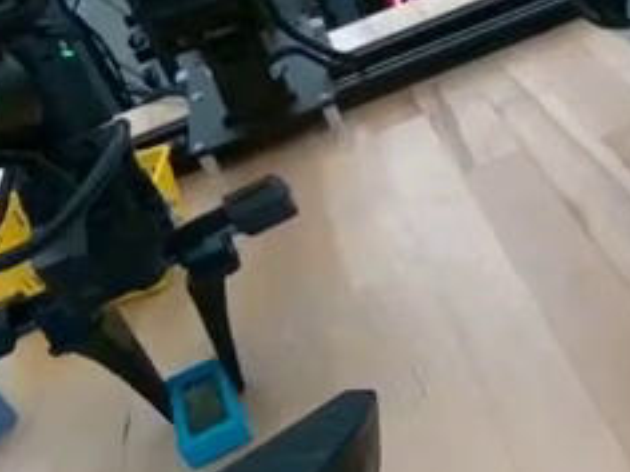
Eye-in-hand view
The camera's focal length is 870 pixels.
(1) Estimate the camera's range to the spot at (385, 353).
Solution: 472 mm from the camera.
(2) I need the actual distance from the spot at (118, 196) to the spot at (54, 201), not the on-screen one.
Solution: It's about 27 mm.
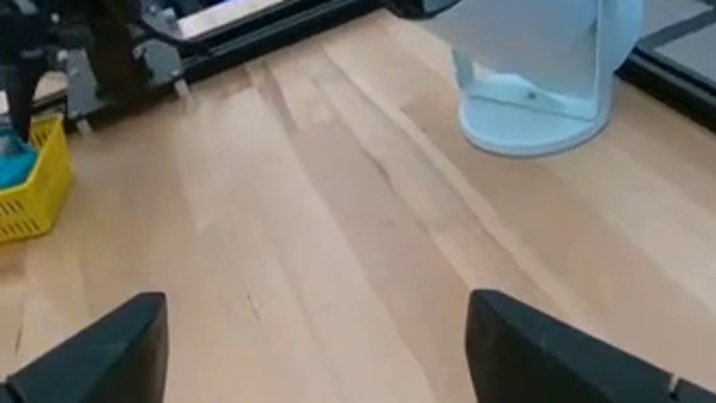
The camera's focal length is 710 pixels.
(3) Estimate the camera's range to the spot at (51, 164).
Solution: 574 mm from the camera.
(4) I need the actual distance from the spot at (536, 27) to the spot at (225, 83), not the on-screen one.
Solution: It's about 355 mm.
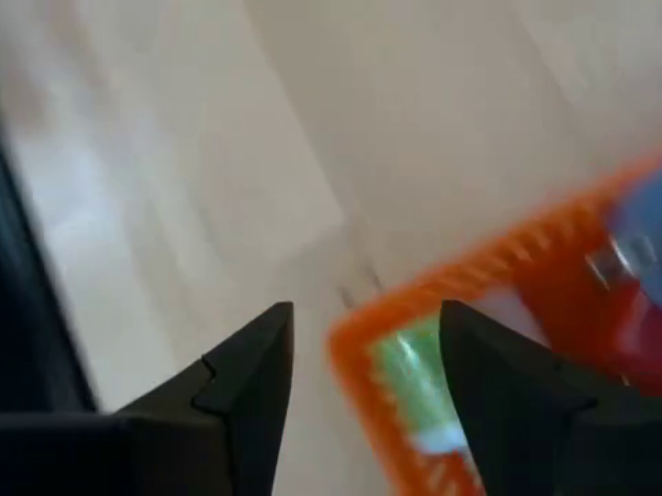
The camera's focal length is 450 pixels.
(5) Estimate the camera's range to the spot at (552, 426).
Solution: 62 mm from the camera.
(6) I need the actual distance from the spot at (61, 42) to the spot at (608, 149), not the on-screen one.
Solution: It's about 288 mm.
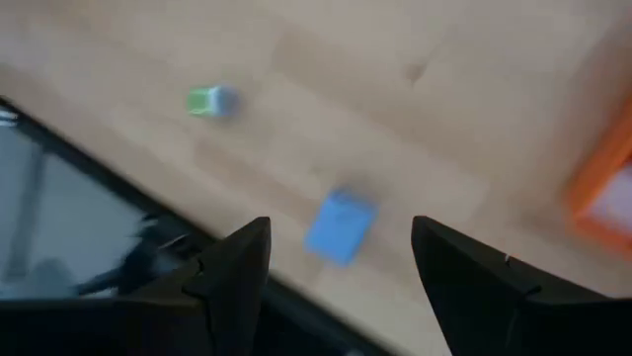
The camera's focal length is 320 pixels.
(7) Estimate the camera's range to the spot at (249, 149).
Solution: 324 mm from the camera.
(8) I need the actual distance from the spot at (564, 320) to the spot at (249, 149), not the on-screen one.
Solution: It's about 298 mm.
